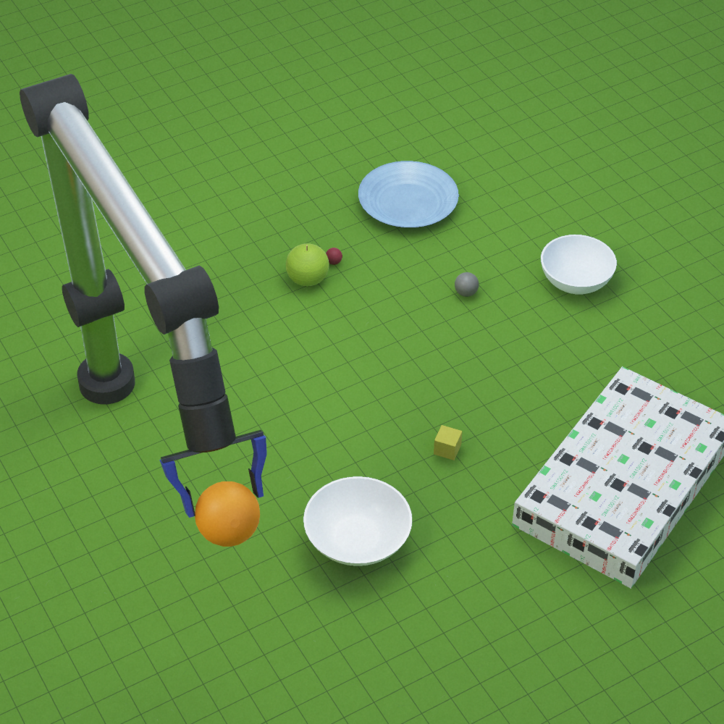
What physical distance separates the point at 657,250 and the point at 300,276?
0.61m

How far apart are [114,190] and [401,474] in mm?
634

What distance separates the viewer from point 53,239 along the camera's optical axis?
273.9 cm

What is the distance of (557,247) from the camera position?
2.69 meters

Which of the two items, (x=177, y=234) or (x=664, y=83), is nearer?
(x=177, y=234)

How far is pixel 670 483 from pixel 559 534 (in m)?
0.18

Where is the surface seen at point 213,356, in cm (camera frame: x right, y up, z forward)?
(-18.4, 0.7, 201.2)

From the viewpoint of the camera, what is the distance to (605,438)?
2.37 metres

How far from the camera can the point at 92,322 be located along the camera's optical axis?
7.796 ft

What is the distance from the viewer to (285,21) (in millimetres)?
3167

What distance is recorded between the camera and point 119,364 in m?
2.47

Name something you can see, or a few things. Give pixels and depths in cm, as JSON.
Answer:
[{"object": "plate", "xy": [408, 194], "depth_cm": 281.6}, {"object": "cube", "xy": [447, 442], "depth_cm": 239.6}]

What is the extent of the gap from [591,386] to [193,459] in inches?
24.64

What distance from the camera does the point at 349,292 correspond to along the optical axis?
104.54 inches

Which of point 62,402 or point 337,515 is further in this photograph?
point 62,402

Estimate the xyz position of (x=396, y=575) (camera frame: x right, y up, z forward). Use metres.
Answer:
(0.048, -0.300, 2.272)

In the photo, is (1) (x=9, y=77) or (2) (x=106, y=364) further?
(1) (x=9, y=77)

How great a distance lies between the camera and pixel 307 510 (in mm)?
2298
